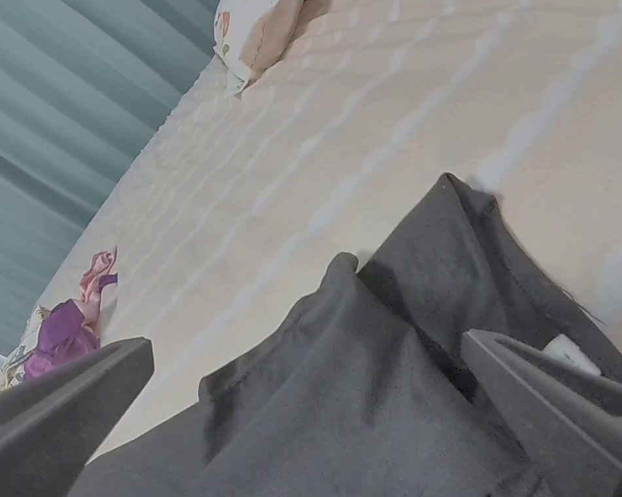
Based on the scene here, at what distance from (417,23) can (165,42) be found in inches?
52.91

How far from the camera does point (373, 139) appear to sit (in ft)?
0.767

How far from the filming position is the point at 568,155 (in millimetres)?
130

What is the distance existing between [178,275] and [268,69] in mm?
323

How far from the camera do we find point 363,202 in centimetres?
21.5

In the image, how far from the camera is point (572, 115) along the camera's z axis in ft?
0.434

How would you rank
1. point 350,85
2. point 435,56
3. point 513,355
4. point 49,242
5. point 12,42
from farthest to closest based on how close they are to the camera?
1. point 49,242
2. point 12,42
3. point 350,85
4. point 435,56
5. point 513,355

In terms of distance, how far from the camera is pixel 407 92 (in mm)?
229

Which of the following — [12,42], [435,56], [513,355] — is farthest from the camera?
[12,42]

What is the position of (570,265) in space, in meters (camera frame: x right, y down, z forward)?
(0.101, 0.011, 0.116)

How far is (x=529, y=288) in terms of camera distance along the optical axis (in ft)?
0.407

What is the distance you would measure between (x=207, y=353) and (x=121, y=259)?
1.381ft

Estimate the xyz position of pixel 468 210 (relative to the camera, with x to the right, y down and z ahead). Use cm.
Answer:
(7.1, -1.5, 14.7)

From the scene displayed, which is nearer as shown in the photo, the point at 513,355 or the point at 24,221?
the point at 513,355

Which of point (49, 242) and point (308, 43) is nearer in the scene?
point (308, 43)

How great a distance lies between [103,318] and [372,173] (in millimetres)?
483

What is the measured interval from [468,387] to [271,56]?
0.493 m

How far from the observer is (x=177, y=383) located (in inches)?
10.64

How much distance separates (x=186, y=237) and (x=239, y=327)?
189 mm

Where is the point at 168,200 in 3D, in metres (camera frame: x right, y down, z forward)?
(-0.233, -0.071, 0.525)

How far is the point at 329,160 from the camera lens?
0.260m

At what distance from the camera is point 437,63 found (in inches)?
8.58

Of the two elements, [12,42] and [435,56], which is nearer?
[435,56]
